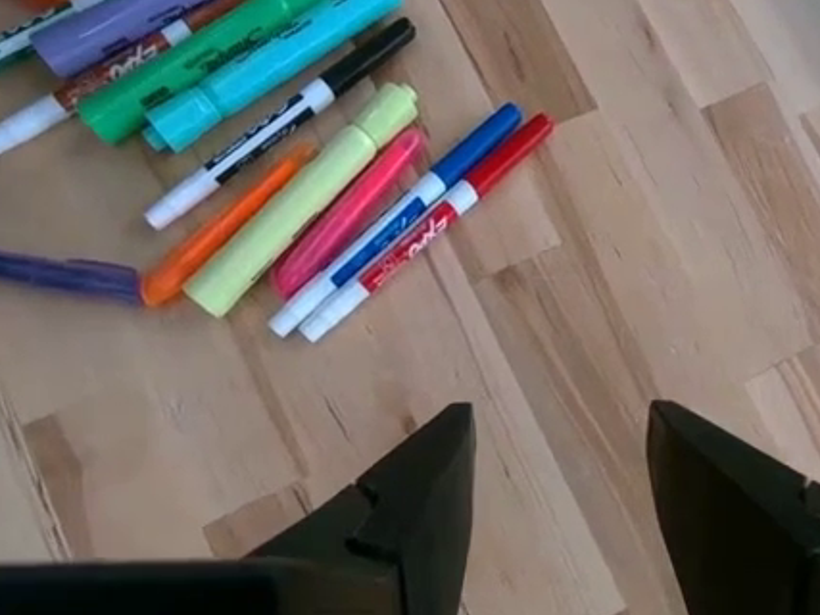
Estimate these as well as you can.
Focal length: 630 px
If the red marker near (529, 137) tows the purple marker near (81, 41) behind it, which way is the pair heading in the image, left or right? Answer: right
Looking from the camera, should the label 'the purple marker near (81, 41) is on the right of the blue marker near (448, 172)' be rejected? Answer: yes
